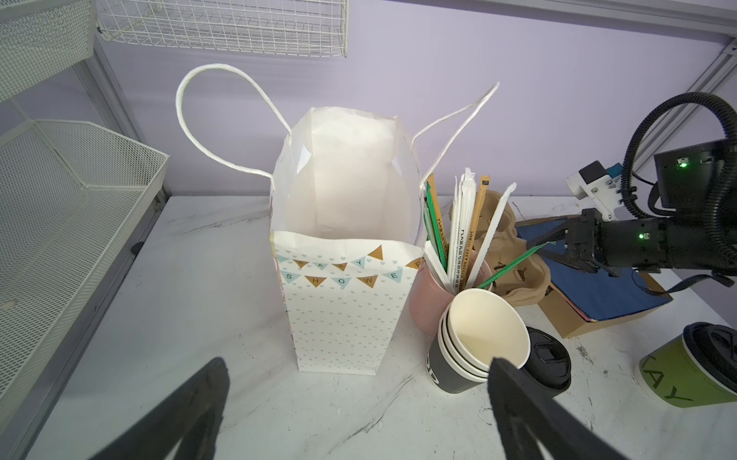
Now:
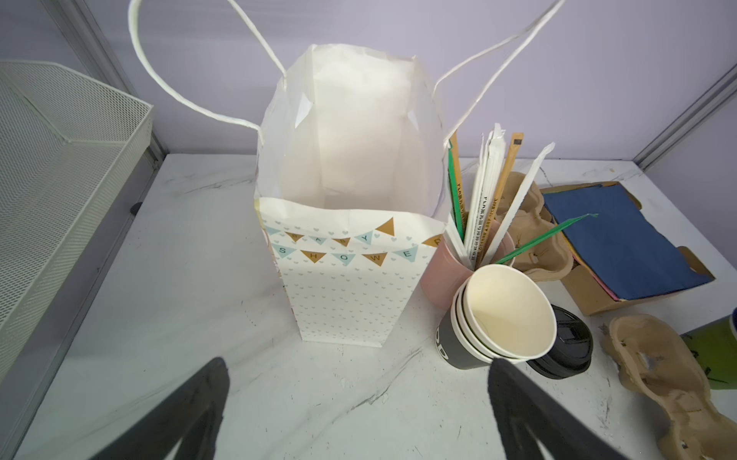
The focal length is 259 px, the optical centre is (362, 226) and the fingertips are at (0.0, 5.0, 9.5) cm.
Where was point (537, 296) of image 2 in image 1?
[513, 318]
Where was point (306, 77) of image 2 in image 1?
[306, 132]
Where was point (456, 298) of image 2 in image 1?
[441, 322]
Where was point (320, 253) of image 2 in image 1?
[321, 277]
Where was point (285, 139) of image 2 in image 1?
[289, 183]
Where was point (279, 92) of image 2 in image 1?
[285, 146]
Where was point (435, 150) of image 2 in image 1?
[414, 190]
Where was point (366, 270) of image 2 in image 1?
[360, 292]
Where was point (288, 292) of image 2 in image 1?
[290, 317]
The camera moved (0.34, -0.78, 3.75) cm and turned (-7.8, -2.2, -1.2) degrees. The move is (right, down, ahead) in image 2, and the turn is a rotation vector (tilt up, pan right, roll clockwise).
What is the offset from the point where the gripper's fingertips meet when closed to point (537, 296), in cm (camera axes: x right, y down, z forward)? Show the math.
Same point in image 1: (513, 318)
Lens distortion: small
With the camera's turn undone = (513, 318) rotated by (7.8, 2.2, 1.2) degrees = (519, 285)
Disparity in x = 519 - 537 = -18 px
Pixels from centre = 519 - 362 = 157 px
Depth = (focal length * move right - pixels from centre * move ahead) / disparity = (259 * 0.34 - 157 * 3.75) / (-18) = (88.06 - 588.75) / (-18) = -500.69 / (-18) = 27.8 cm
Right of the camera ~ 18.8 cm
Down from the camera ~ 7.0 cm
Offset = (right, down, depth) - fingertips = (18.8, 7.0, 27.8) - (0.0, 5.0, 9.5) = (18.8, 2.0, 18.3) cm
Would the fingertips close on that exact spot? no
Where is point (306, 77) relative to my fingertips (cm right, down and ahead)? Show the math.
Same point in image 1: (306, 132)
Lens distortion: small, but non-square pixels can throw off triangulation
Depth ~ 26.7 cm
Right of the camera ~ -5.8 cm
Down from the camera ~ -14.5 cm
Offset = (right, down, depth) - fingertips = (-5.8, -14.5, 26.7) - (0.0, 5.0, 9.5) = (-5.8, -19.5, 17.2) cm
Would the fingertips close on that exact spot? no
